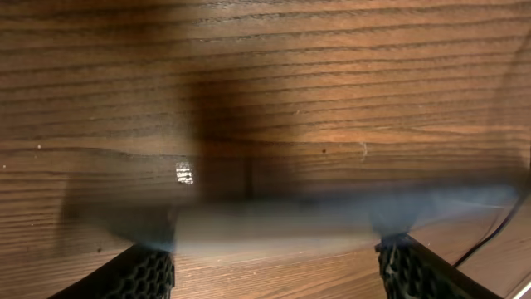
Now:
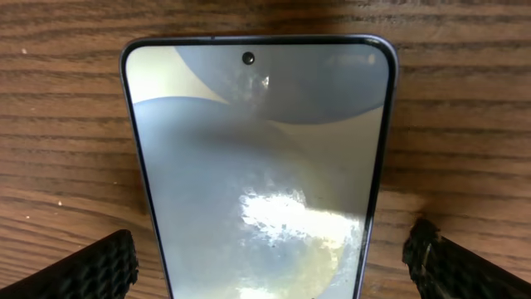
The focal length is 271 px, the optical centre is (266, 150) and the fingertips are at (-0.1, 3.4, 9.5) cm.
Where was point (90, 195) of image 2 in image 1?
[68, 134]
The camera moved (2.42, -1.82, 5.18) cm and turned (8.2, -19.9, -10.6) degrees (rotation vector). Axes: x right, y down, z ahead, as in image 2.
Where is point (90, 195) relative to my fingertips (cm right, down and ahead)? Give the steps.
Match in image 1: (68, 134)
Lens distortion: small
Without the rotation = (68, 134) rotated by (-8.2, 19.9, 10.6) degrees = (189, 150)
Shift in x = 189 − 90 = 99 px
Pixels from centre = 189 − 266 = -77 px
Depth = (focal length × move right − pixels from centre × move ahead) ÷ shift = (271 × 2.42 − (-77) × 5.18) ÷ 99 = (655.82 − (-398.86)) ÷ 99 = 1054.68 ÷ 99 = 10.7 cm
Right of the camera ≈ -7.1 cm
Down from the camera ≈ 1.8 cm
Offset = (right, down, depth) − fingertips = (-7.1, 1.8, 10.7) − (-0.1, 3.4, 9.5) = (-7.0, -1.6, 1.2) cm
Between the fingers? no
